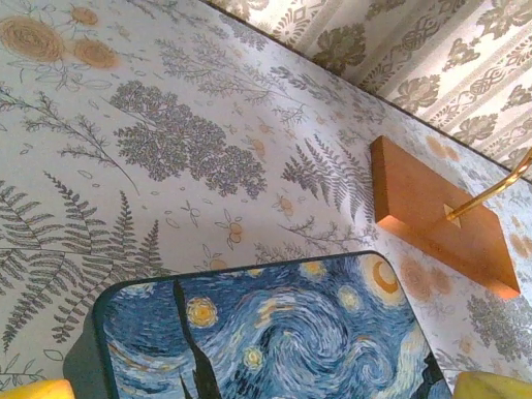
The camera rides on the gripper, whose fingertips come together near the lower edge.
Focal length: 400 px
Query: Would a 140 millimetres advance of the TCP along its approach vector fall short of the blue swirl-painted tin @ (273, 363)? Answer yes or no.
Result: no
Query: sideways offset the blue swirl-painted tin @ (273, 363) vs gripper
Result: right 5 millimetres
